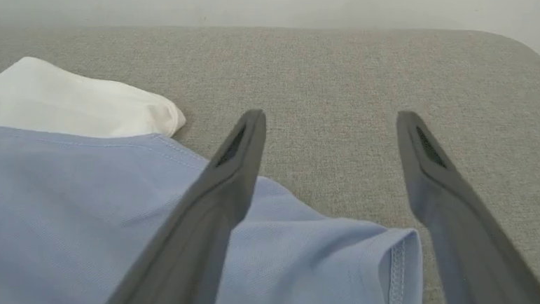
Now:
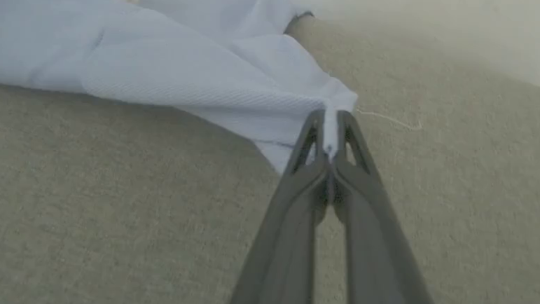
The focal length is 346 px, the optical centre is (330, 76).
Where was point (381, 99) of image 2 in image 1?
[353, 57]
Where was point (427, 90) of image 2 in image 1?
[383, 46]
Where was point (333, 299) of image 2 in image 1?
[365, 163]
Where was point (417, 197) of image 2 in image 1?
[398, 101]
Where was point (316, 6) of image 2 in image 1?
[278, 28]
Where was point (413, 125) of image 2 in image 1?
[381, 65]
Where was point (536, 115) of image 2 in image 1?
[465, 43]
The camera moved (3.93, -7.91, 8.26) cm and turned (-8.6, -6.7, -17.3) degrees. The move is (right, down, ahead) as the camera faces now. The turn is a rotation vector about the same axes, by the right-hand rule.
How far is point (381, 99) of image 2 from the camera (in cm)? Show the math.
Match in image 1: (353, 57)
Lens distortion: small
Corrected for the turn = (353, 57) rotated by (8.6, 6.7, 17.3) degrees = (407, 18)
Disparity in y = 18 − 99 = -81 px
Pixels from centre = 18 − 76 = -58 px
Depth = (focal length × move down − pixels from centre × move ahead) ÷ disparity = (346 × (-7.91) − (-58) × 8.26) ÷ (-81) = (-2736.86 − (-479.08)) ÷ (-81) = -2257.78 ÷ (-81) = 27.9 cm
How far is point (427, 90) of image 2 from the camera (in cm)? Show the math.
Match in image 1: (383, 46)
Lens distortion: small
Corrected for the turn = (383, 46) rotated by (8.6, 6.7, 17.3) degrees = (441, 16)
Disparity in y = 16 − 90 = -74 px
Pixels from centre = 16 − 76 = -60 px
Depth = (focal length × move down − pixels from centre × move ahead) ÷ disparity = (346 × (-7.91) − (-60) × 8.26) ÷ (-74) = (-2736.86 − (-495.6)) ÷ (-74) = -2241.26 ÷ (-74) = 30.3 cm
